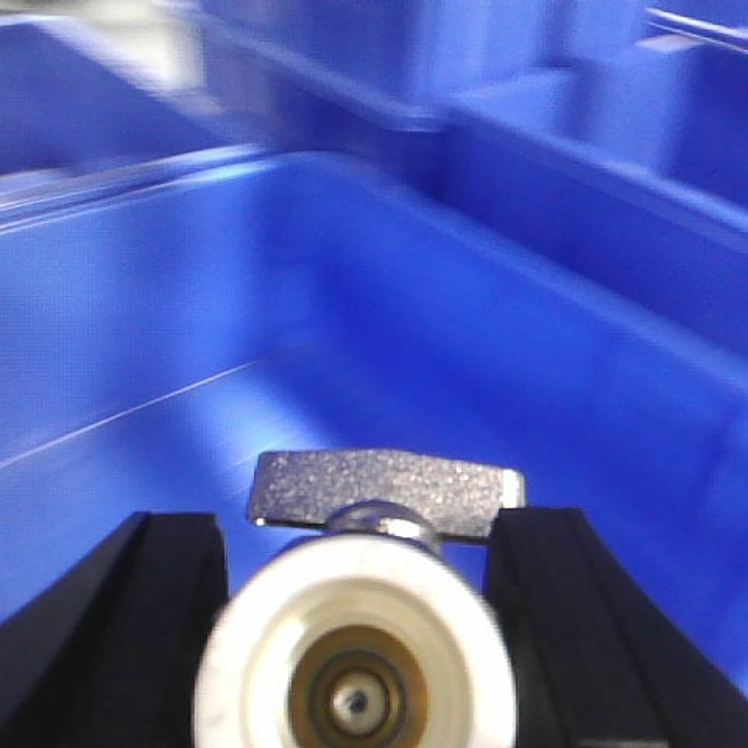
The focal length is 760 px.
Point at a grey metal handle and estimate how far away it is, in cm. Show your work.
Position in the image: (384, 488)
Edges: (253, 481), (523, 504)
Size in pixels = sqrt((523 - 253)^2 + (504 - 481)^2) = 271 px
Physical size: about 4.0 cm
Depth = focal length * physical size / size in pixels = 760 * 4.0 / 271 = 11.2 cm
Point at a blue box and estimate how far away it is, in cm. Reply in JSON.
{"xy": [95, 359], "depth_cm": 50.4}
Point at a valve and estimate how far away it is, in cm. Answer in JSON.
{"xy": [352, 663], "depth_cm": 9.0}
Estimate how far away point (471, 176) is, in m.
0.64
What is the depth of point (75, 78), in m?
0.75
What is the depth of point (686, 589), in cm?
40.2
